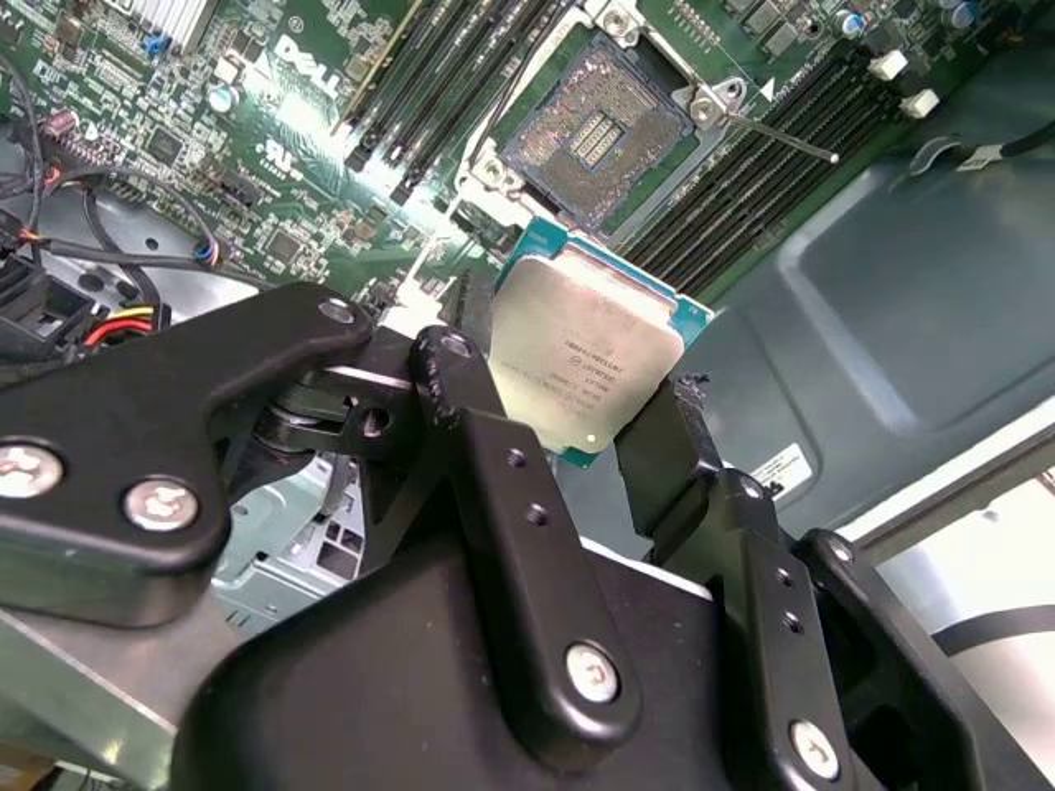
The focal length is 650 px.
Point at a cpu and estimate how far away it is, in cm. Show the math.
Position in the image: (586, 355)
Opposite edges: (493, 299), (652, 393)
Size in pixels = sqrt((652 - 493)^2 + (393 - 299)^2) = 185 px
Actual size: about 4.2 cm
Depth = focal length * actual size / size in pixels = 650 * 4.2 / 185 = 14.8 cm
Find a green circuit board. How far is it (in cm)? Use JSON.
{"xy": [249, 149], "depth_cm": 26.1}
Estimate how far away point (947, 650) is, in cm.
31.2
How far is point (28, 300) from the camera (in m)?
0.235
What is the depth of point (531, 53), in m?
0.238
